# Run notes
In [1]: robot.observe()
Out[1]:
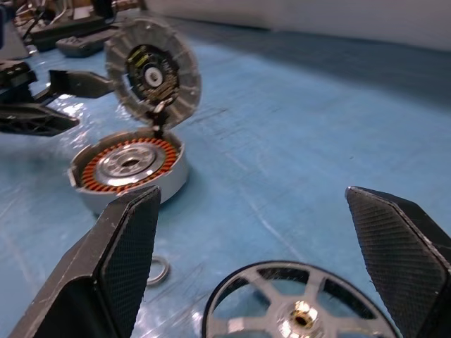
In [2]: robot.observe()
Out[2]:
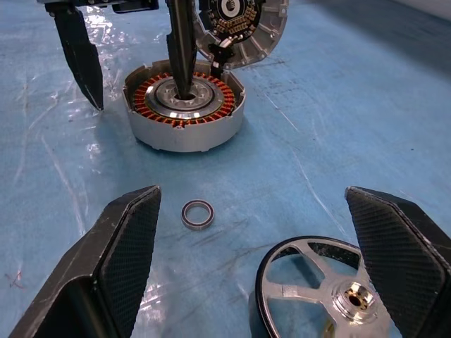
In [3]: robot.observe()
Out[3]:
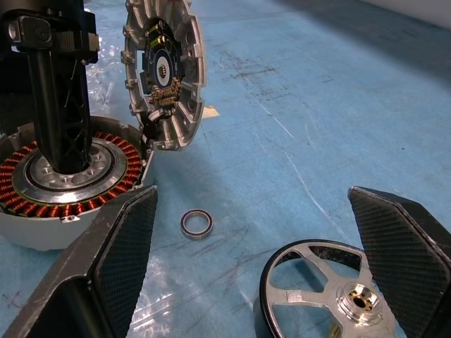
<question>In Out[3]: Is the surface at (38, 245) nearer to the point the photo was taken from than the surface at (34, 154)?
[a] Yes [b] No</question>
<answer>a</answer>
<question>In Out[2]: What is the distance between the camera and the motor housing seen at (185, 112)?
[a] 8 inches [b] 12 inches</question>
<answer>a</answer>
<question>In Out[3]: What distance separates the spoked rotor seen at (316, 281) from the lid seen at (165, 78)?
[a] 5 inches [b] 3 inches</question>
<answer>a</answer>
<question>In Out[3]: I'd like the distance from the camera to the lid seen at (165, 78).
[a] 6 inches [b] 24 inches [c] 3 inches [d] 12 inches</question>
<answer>a</answer>
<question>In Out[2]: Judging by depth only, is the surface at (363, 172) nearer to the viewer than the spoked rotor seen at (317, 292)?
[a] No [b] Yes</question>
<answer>a</answer>
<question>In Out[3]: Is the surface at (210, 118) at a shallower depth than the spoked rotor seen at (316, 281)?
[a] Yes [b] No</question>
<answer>b</answer>
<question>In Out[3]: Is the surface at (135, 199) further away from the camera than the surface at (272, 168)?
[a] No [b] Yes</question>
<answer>a</answer>
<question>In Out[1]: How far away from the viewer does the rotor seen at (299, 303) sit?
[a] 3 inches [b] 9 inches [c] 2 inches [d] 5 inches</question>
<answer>d</answer>
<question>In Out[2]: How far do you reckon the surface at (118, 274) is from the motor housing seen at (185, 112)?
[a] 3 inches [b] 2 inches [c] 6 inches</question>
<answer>c</answer>
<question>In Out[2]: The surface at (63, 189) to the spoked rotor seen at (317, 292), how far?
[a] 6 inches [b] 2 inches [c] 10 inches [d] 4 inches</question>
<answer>a</answer>
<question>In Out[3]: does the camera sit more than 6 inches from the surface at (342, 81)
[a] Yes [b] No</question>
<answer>a</answer>
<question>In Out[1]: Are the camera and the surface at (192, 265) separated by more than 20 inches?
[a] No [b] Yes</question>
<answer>a</answer>
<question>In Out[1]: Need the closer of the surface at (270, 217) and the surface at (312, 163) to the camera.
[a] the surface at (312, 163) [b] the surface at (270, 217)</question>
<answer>b</answer>
